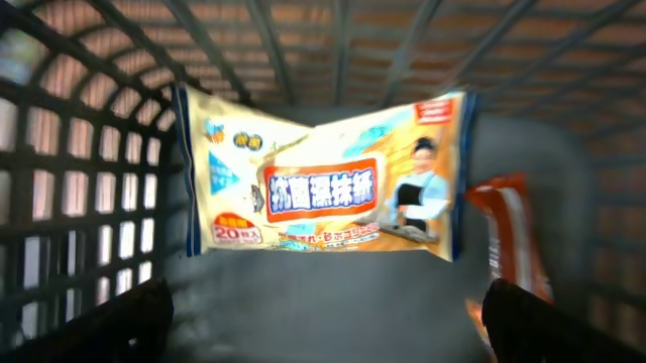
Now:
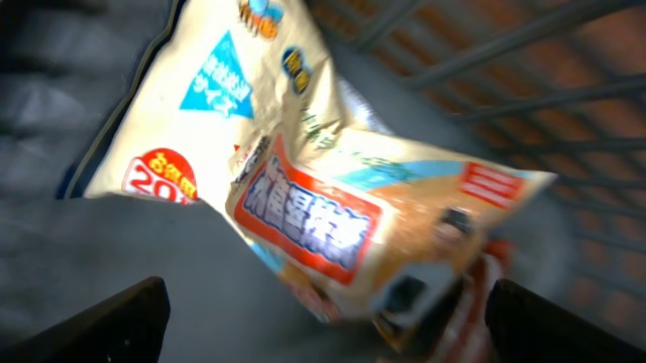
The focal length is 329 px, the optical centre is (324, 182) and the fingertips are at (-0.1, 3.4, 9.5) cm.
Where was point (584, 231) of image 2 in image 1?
[582, 136]
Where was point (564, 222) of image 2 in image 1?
[567, 136]
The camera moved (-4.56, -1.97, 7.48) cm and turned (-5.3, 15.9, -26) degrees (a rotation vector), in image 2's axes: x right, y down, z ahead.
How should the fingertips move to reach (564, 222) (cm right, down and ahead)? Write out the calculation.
Same point in image 1: (567, 136)
Lens distortion: small
Corrected for the turn = (567, 136) rotated by (5.3, -15.9, 26) degrees = (453, 192)
Shift in x = 453 - 564 = -111 px
Pixels from centre = 453 - 324 = 129 px
Depth = (focal length * move right - pixels from centre * move ahead) / shift = (329 * (-4.56) - 129 * 7.48) / (-111) = (-1500.24 - 964.92) / (-111) = -2465.16 / (-111) = 22.2 cm
Right of the camera ~ 16.4 cm
Down from the camera ~ 2.8 cm
Offset = (right, down, depth) - fingertips = (16.4, 2.8, 22.2) - (-0.1, 3.4, 9.5) = (16.5, -0.6, 12.7) cm
Would closing now pinch that exact spot? no
